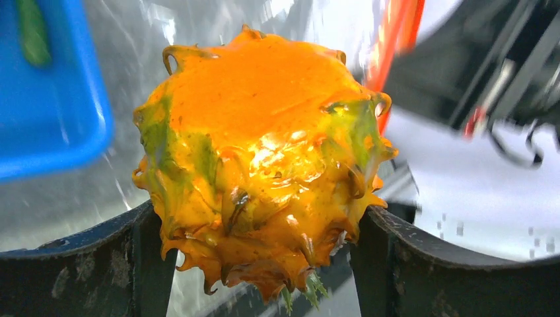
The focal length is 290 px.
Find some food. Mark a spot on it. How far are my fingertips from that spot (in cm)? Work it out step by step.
Where the fingertips would meet: at (267, 193), depth ≈ 14.9 cm
Food: at (267, 148), depth ≈ 7.4 cm
Ahead = object depth − fingertip depth = 7.4 − 14.9 = -7.5 cm
Right of the fingertips ≈ 0.3 cm
Down from the fingertips ≈ -2.0 cm
Distance = √(ahead² + right² + down²) = √((-7.5)² + 0.3² + (-2.0)²) = 7.8 cm
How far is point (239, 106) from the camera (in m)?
0.08
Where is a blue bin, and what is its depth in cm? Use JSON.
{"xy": [57, 128], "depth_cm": 34.8}
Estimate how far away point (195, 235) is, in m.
0.08
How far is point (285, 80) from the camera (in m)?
0.09
